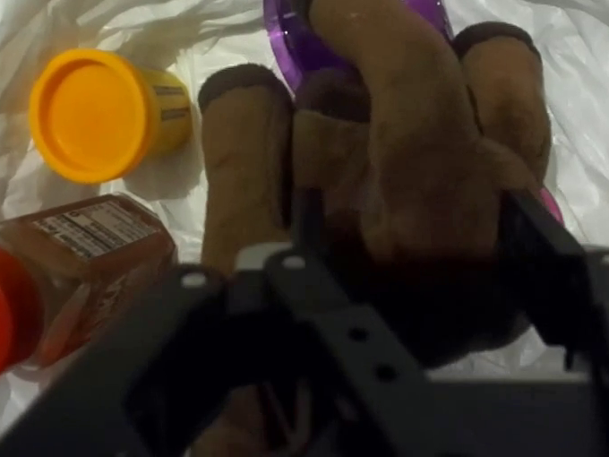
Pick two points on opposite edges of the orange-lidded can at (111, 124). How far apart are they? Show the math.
True size ≈ 4.7 cm
Edges: (111, 51), (111, 180)
Apparent size = 180 − 51 = 129 px
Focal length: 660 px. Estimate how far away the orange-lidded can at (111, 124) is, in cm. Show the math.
Depth = focal length × true size / apparent size = 660 × 4.7 / 129 = 24.0 cm
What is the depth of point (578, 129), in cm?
23.4
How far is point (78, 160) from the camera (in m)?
0.251
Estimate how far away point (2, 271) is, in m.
0.207
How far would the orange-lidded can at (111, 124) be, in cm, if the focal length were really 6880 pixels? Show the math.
Depth = focal length × true size / apparent size = 6880 × 4.7 / 129 = 250.7 cm
